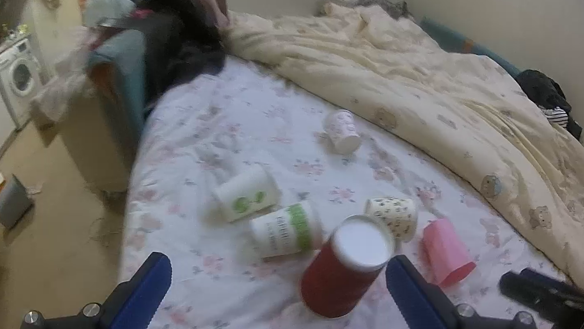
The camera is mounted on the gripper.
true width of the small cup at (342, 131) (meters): 0.057
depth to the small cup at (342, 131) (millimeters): 478
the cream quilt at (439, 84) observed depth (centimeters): 68.6
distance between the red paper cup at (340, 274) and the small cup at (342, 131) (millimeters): 325
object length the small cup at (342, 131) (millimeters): 93
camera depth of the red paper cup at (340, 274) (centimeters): 22.1
